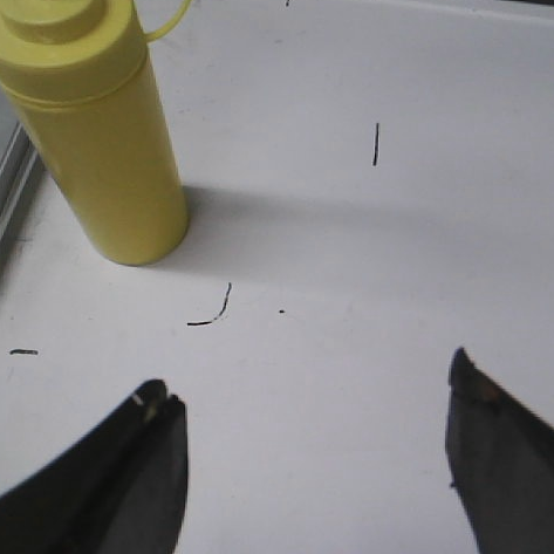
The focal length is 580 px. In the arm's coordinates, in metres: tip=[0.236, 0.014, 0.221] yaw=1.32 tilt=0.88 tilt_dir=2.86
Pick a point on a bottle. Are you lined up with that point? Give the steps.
Bottle: pixel (67, 53)
Spot straight below the gripper: (304, 523)
Gap right in the image ≈ -0.089 m
Gap up in the image ≈ 0.146 m
Image right, in the arm's axes = (cos(yaw), sin(yaw)) = (cos(1.32), sin(1.32)) = (0.248, 0.969)
Image up, in the arm's axes = (-sin(yaw), cos(yaw)) = (-0.969, 0.248)
Move = gap right × image right + gap up × image up = -0.089 × (0.248, 0.969) + 0.146 × (-0.969, 0.248) = (-0.164, -0.050) m
Target = tip + move = (0.236, 0.014) + (-0.164, -0.050) = (0.072, -0.036) m
Distance to move = √((-0.164)² + (-0.050)²) = 0.171 m
Lined up (within 0.02 m)? 0.171 ≥ 0.02, so no
